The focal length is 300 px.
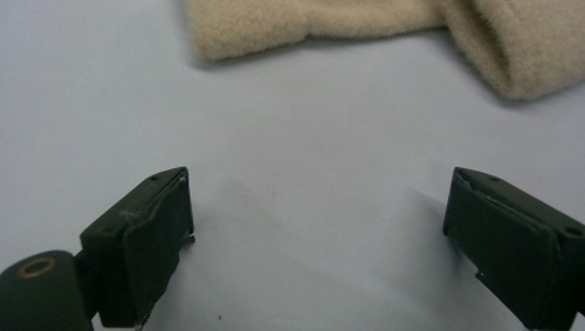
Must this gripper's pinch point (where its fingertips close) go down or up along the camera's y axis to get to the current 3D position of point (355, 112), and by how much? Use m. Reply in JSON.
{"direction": "up", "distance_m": 0.028}

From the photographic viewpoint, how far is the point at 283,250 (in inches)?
3.85

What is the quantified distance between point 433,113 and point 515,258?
0.236 feet

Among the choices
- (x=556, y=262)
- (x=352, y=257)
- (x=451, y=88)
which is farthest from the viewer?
(x=451, y=88)

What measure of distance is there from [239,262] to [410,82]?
4.01 inches

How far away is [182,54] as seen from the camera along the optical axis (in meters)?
0.139

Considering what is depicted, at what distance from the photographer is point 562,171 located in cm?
11.0

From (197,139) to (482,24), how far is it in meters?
0.127

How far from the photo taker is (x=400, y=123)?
0.120 metres

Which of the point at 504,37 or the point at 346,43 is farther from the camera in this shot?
the point at 346,43

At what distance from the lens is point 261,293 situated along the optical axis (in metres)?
0.092

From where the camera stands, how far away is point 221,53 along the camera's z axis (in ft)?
0.424

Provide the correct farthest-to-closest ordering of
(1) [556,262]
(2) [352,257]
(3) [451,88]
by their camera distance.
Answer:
(3) [451,88]
(2) [352,257]
(1) [556,262]

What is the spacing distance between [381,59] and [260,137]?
67mm

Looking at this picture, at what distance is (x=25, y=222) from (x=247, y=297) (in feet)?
0.269

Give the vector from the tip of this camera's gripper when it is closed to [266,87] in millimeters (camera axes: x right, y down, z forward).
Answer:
(-20, -40, 17)

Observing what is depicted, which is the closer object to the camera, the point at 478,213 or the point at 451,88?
the point at 478,213

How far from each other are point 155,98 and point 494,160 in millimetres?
138

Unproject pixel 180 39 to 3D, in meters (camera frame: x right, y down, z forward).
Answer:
(-0.054, -0.061, 0.144)

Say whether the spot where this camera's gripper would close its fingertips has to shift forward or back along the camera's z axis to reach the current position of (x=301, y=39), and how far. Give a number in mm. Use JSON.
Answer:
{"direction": "forward", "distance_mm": 23}

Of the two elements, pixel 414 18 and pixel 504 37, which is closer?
pixel 504 37

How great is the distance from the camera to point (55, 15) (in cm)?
15.4

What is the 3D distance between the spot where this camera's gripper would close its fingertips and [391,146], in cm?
3.2

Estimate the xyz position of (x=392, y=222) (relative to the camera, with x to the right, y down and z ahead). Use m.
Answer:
(0.034, 0.020, 0.102)

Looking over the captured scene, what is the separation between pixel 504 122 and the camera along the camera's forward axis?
12.0 cm

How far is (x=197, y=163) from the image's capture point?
0.113 metres

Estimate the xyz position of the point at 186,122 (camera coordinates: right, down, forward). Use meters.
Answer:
(-0.043, -0.018, 0.122)
